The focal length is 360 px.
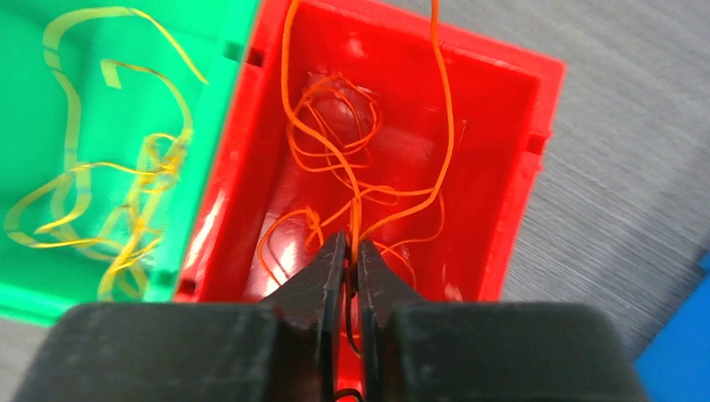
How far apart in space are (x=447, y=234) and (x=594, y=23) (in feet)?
0.534

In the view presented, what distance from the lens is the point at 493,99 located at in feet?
0.532

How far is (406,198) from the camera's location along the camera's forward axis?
0.209m

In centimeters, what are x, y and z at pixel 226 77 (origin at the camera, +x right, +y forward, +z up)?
(-4.8, 13.2, 4.6)

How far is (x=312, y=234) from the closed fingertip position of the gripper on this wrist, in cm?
6.3

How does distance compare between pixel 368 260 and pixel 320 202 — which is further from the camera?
pixel 320 202

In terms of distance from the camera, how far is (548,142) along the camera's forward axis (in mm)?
220

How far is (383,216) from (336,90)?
7.6 cm

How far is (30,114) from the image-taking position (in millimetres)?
174

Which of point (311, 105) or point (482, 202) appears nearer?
point (482, 202)

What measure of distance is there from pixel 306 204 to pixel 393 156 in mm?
57

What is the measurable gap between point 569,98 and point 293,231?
0.608 ft

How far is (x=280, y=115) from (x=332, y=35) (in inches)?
1.65

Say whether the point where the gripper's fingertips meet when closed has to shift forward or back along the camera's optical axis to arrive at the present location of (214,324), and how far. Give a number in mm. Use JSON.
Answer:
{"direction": "back", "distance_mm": 109}

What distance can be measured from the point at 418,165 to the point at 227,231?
0.116 m

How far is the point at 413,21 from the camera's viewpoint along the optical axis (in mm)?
135

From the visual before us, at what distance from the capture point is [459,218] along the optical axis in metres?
0.183

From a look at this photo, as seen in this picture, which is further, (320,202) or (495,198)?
(320,202)

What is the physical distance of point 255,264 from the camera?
0.675 feet

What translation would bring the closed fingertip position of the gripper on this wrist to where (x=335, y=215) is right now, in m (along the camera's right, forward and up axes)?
(-0.009, 0.057, 0.009)

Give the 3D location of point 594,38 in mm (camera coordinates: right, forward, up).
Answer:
(146, 220, 100)

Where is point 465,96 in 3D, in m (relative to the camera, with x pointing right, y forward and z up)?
(0.051, 0.169, 0.049)

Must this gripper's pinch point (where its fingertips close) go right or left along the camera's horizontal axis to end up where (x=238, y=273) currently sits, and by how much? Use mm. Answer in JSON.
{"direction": "left", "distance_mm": 56}

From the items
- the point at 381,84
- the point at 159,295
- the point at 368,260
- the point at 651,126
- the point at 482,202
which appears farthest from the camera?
the point at 651,126

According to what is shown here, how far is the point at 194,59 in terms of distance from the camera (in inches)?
8.02

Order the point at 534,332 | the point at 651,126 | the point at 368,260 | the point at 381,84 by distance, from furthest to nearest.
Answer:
1. the point at 651,126
2. the point at 381,84
3. the point at 368,260
4. the point at 534,332

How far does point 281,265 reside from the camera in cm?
20.8
